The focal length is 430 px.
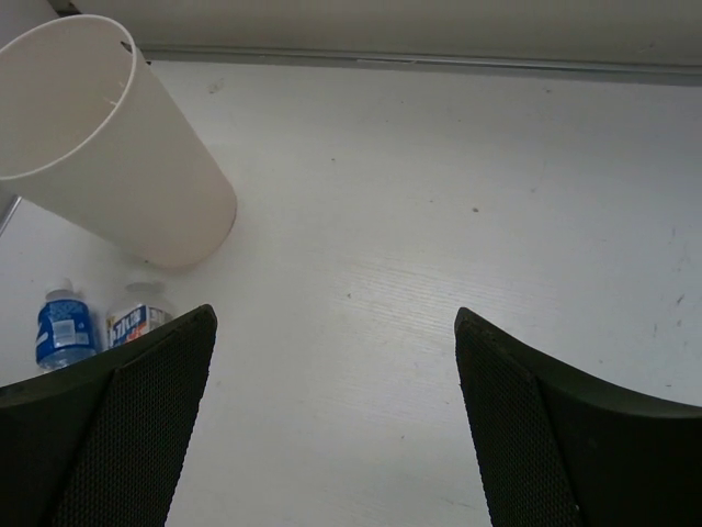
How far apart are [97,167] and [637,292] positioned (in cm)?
55.1

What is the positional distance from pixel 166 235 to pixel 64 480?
465mm

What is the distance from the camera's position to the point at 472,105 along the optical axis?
0.587m

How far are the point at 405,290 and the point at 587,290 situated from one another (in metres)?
0.199

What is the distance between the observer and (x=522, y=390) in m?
0.088

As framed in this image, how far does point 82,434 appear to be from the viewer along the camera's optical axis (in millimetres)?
78

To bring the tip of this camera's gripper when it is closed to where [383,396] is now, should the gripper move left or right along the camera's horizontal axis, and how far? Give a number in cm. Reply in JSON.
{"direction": "right", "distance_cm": 4.1}

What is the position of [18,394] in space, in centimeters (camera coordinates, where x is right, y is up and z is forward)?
(-5.9, -2.2, 7.5)

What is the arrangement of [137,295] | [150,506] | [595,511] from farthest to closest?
1. [137,295]
2. [150,506]
3. [595,511]

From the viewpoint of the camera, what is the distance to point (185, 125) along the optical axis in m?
0.469

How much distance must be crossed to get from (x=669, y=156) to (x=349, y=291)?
0.415 metres

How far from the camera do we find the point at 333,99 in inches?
25.17

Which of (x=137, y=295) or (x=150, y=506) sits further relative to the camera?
(x=137, y=295)

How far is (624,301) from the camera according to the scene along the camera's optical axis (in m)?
0.457

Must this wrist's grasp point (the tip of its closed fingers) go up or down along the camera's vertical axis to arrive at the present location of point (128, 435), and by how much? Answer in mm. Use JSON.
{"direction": "down", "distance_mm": 20}

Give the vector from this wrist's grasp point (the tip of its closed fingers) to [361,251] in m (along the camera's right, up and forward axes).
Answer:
(0.019, 0.039, 0.389)

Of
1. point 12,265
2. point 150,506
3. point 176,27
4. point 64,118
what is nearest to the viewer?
point 150,506

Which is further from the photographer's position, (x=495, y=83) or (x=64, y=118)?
(x=495, y=83)

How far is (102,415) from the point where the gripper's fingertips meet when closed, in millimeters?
79

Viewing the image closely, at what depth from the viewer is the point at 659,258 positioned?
1.527ft

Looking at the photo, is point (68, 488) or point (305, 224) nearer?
point (68, 488)

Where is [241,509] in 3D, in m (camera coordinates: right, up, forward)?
(-0.117, -0.256, 0.455)

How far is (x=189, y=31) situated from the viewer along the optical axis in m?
0.733

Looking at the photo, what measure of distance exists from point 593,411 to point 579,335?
17.44 inches

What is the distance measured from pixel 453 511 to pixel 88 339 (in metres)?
0.466

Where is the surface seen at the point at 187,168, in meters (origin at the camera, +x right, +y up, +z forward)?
(-0.180, 0.111, 0.469)

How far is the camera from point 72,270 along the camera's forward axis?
0.621 m
